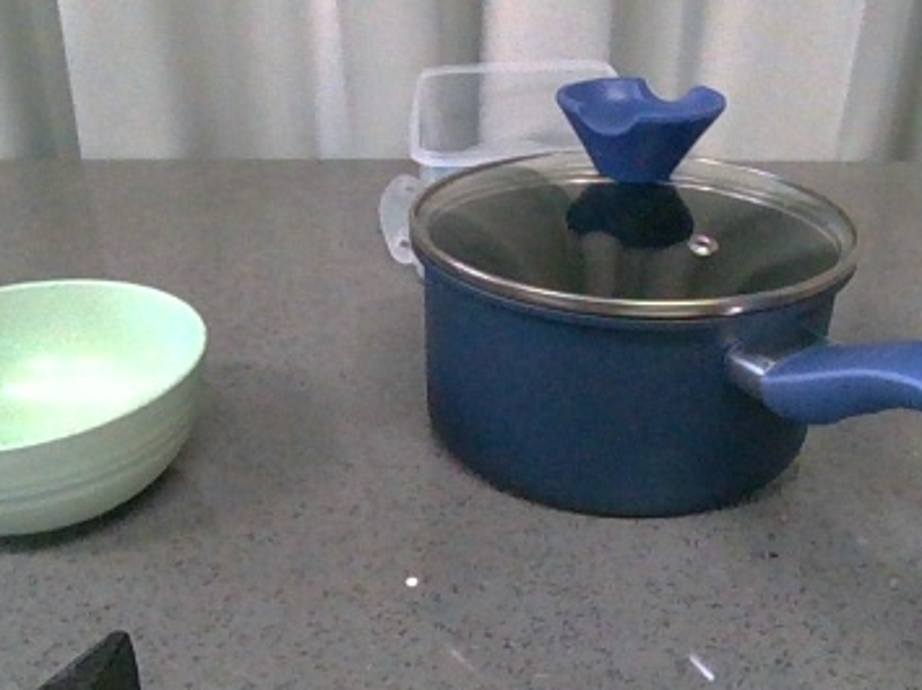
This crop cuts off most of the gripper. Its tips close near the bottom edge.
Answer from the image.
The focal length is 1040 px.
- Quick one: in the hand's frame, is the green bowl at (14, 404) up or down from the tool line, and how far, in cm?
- Move 13.8 centimeters down.
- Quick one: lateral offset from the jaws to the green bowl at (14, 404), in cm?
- About 19.6 centimeters to the left, I think.
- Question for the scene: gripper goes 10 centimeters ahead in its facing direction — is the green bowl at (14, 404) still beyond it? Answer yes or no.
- Yes
